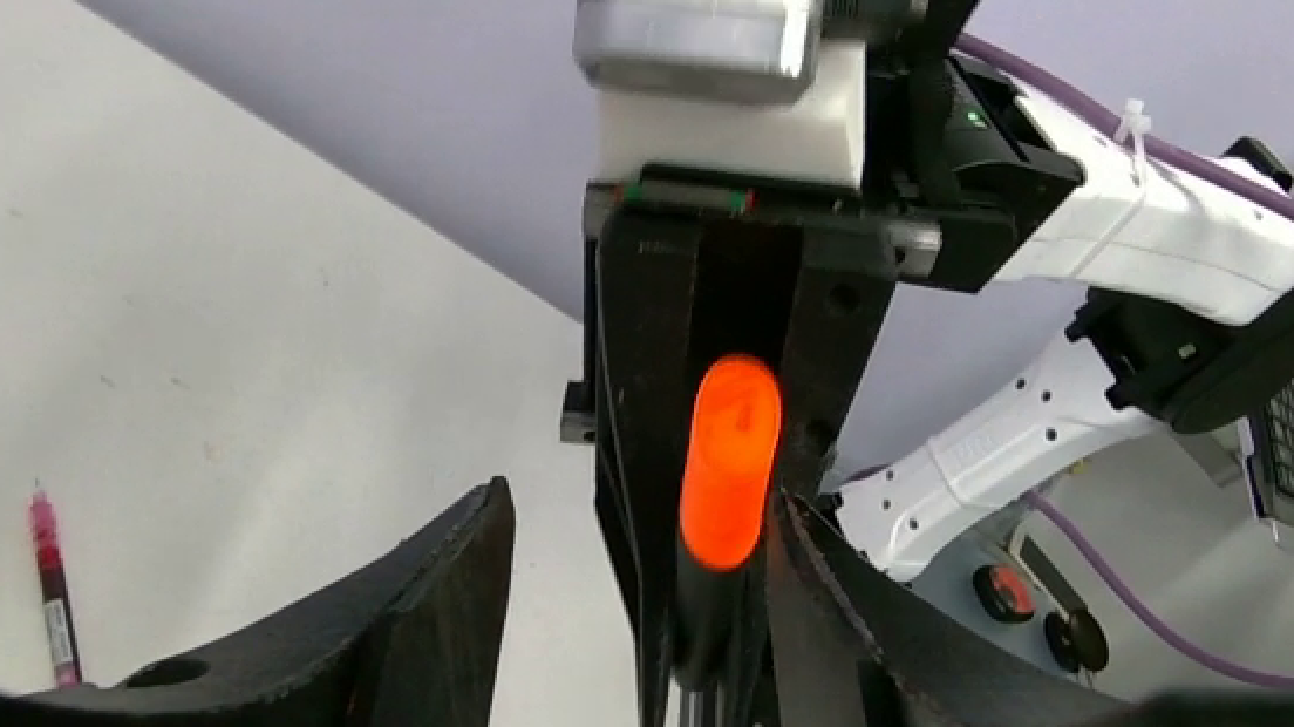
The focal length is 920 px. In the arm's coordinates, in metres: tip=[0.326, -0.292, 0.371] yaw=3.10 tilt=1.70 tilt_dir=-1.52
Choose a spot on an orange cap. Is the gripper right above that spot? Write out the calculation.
Orange cap: pixel (727, 453)
Spot straight below the gripper: below the picture
Offset right in the picture ≈ 0.012 m
Offset up in the picture ≈ 0.015 m
Picture right, in the arm's axes = (cos(yaw), sin(yaw)) = (cos(3.10), sin(3.10)) = (-0.999, 0.042)
Picture up, in the arm's axes = (-sin(yaw), cos(yaw)) = (-0.042, -0.999)
Move = offset right * picture right + offset up * picture up = 0.012 * (-0.999, 0.042) + 0.015 * (-0.042, -0.999) = (-0.013, -0.014) m
Target = tip + move = (0.326, -0.292) + (-0.013, -0.014) = (0.313, -0.306) m
Length of the move = sqrt((-0.013)^2 + (-0.014)^2) = 0.019 m
Lined up (within 0.02 m)? 0.019 < 0.02, so yes
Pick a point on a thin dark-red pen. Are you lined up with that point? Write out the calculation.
Thin dark-red pen: pixel (48, 587)
Spot straight below the gripper: below the picture
Offset right in the picture ≈ -0.094 m
Offset up in the picture ≈ 0.149 m
Picture right, in the arm's axes = (cos(yaw), sin(yaw)) = (cos(3.10), sin(3.10)) = (-0.999, 0.042)
Picture up, in the arm's axes = (-sin(yaw), cos(yaw)) = (-0.042, -0.999)
Move = offset right * picture right + offset up * picture up = -0.094 * (-0.999, 0.042) + 0.149 * (-0.042, -0.999) = (0.088, -0.153) m
Target = tip + move = (0.326, -0.292) + (0.088, -0.153) = (0.414, -0.445) m
Length of the move = sqrt(0.088^2 + (-0.153)^2) = 0.177 m
Lined up (within 0.02 m)? 0.177 >= 0.02, so no
